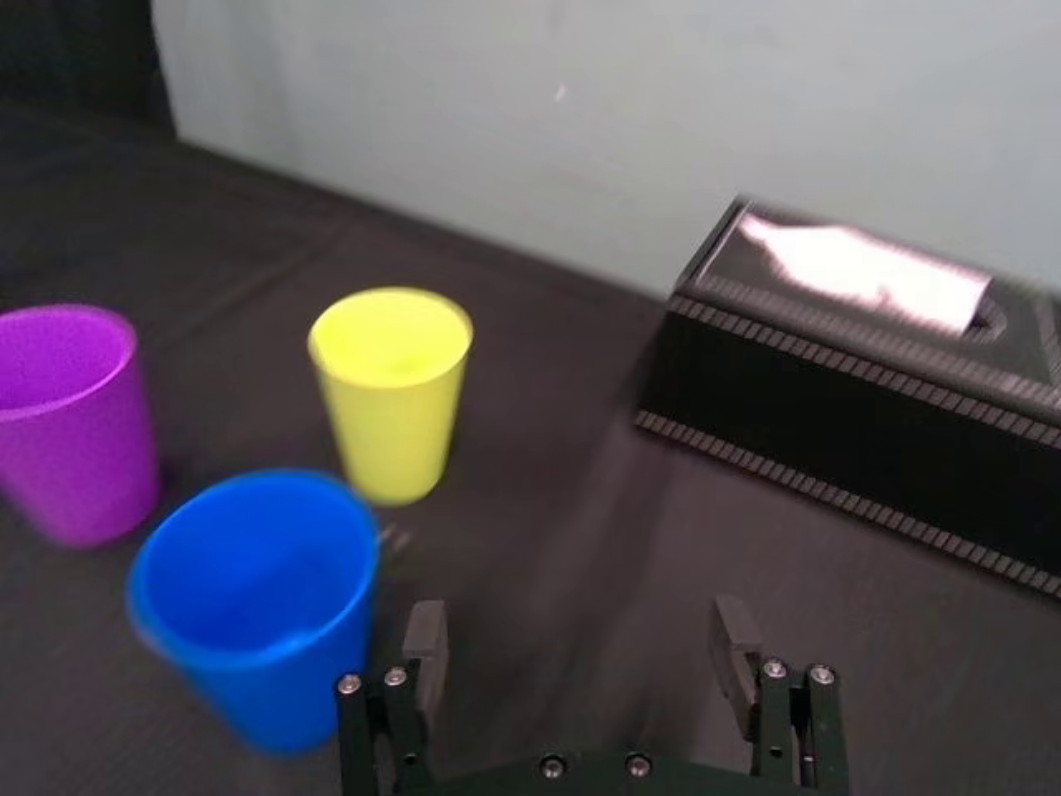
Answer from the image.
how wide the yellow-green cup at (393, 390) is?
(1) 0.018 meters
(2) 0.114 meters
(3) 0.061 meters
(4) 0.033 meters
3
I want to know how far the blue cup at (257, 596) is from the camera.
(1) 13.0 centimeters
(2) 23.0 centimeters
2
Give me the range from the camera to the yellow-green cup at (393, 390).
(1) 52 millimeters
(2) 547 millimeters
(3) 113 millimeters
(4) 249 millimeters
4
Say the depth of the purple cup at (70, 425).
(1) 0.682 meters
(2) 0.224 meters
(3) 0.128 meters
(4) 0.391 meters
2
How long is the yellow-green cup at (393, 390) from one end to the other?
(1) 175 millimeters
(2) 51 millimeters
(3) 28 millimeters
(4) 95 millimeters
4
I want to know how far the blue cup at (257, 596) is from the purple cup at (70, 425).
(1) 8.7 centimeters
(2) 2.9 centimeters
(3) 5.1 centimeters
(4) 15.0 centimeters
1
